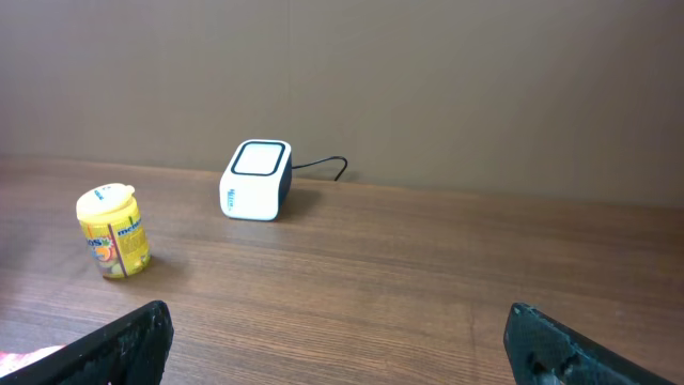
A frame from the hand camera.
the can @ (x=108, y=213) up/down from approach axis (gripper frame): 10.1 cm down.
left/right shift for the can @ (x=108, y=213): 24.4 cm to the left.
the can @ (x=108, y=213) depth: 36.2 cm.
